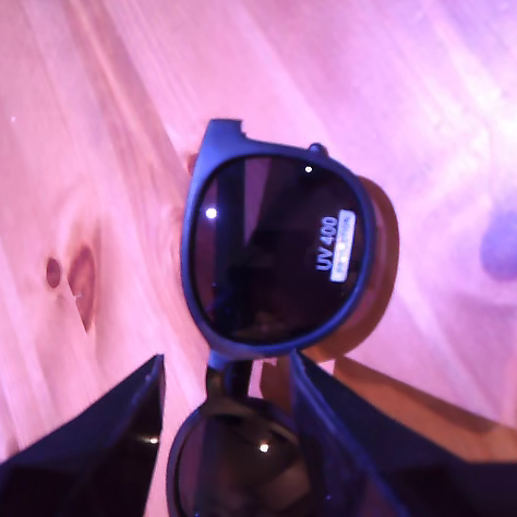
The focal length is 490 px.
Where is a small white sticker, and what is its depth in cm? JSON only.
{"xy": [346, 219], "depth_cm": 12.5}
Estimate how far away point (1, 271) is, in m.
0.288
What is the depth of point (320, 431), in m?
0.103
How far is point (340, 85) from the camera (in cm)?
14.6
